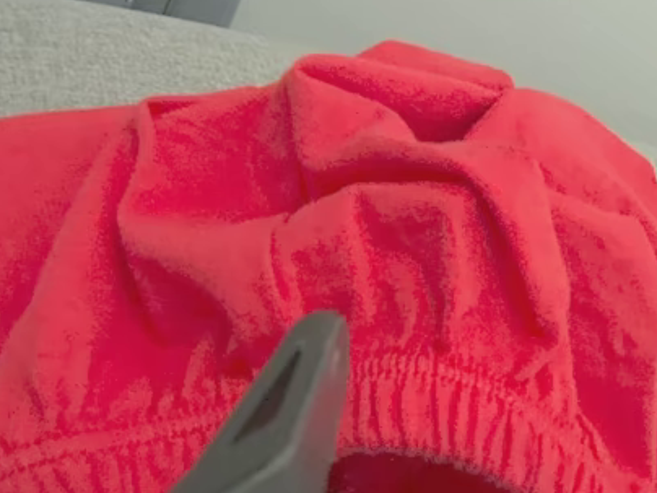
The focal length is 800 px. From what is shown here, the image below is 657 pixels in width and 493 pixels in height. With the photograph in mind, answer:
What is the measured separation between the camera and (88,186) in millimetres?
164

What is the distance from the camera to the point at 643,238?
153 mm

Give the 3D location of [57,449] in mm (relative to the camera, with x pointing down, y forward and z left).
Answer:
(32, 133, 42)

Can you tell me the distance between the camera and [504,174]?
14.2cm

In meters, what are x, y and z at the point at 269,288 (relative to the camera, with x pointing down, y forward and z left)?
(0.007, 0.136, 0.009)

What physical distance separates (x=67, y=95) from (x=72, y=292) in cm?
12.8

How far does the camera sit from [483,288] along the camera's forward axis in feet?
0.447

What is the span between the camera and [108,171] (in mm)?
166

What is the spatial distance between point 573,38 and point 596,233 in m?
0.601

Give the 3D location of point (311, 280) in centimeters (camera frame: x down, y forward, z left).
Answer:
(0.6, 13.8, 0.3)

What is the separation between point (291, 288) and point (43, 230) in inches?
2.36

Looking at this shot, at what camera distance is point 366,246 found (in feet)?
0.455

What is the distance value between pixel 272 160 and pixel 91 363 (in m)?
0.054

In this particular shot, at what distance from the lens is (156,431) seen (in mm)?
134

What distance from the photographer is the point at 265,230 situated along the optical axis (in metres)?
0.145

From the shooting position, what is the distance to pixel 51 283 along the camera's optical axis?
148 millimetres

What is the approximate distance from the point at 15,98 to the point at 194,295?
134mm
